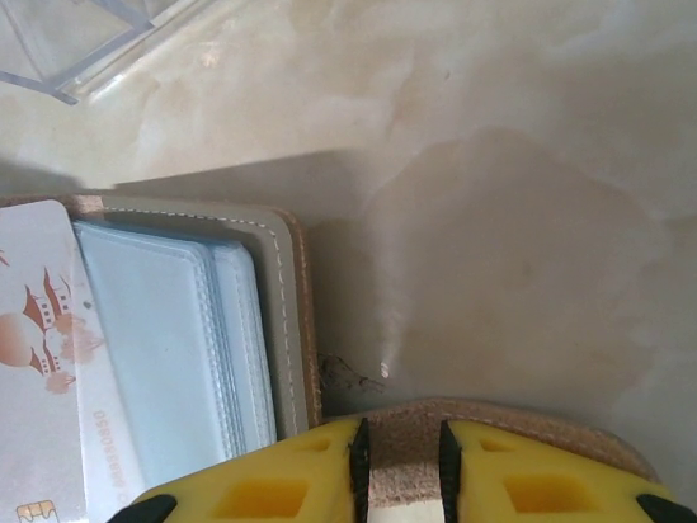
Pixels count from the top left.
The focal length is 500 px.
1. In the wrist camera image, what side-to-side and up-down translation aligns the tool tip with the card?
Slide 8.0 centimetres to the left and 2.5 centimetres down.
2. How far in the gripper's pointing direction does the card lie beyond the fingertips?
I'd say 1.5 centimetres.
